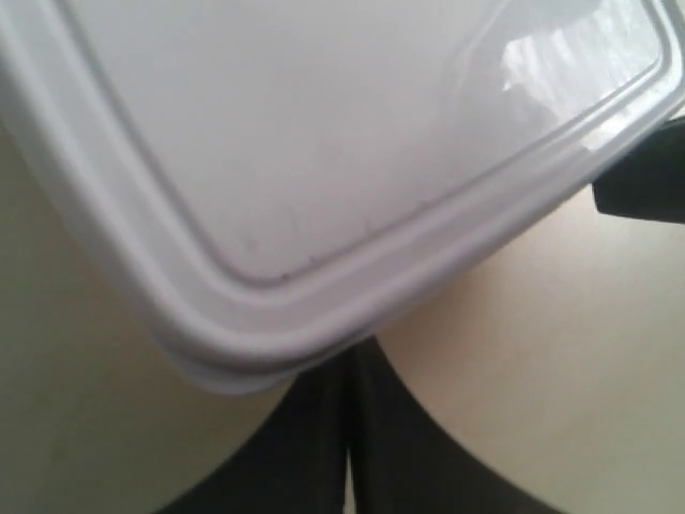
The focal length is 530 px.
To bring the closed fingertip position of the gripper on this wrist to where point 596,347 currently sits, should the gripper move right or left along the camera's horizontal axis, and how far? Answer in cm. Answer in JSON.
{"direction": "right", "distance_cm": 10.0}

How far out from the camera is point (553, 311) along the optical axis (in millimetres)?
205

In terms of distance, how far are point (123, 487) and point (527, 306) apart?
5.75 inches

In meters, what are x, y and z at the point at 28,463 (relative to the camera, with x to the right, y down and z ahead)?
(-0.074, 0.055, 0.126)

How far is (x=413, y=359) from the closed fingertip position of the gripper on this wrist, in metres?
0.06

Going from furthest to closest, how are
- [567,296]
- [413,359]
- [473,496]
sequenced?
[567,296] > [413,359] > [473,496]

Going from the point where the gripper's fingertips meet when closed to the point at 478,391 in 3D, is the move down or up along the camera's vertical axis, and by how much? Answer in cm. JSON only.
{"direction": "down", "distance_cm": 2.3}

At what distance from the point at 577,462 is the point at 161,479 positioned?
0.15m

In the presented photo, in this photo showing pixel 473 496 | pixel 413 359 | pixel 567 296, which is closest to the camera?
pixel 473 496

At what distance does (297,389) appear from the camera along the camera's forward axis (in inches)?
3.56

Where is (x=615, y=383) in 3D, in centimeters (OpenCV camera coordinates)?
(10.9, 6.0, 21.1)

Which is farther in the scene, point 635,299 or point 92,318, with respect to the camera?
point 635,299

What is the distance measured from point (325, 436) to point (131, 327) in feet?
0.28

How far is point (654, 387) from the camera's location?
219 millimetres

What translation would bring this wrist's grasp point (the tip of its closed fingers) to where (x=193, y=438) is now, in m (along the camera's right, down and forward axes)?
(-0.041, 0.023, 0.023)

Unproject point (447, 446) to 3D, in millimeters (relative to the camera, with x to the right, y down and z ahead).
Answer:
(15, 30, 74)

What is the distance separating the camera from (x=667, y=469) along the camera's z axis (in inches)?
8.39

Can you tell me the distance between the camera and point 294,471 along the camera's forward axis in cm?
6.7

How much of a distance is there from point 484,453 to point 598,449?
0.176ft

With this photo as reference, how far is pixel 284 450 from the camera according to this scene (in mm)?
72

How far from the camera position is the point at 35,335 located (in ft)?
0.43

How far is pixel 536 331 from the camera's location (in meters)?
0.20

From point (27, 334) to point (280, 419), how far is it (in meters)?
0.09

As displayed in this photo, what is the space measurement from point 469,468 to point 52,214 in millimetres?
121

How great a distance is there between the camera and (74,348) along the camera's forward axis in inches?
5.32

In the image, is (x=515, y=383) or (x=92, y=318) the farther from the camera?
(x=515, y=383)

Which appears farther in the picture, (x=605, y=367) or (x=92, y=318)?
(x=605, y=367)
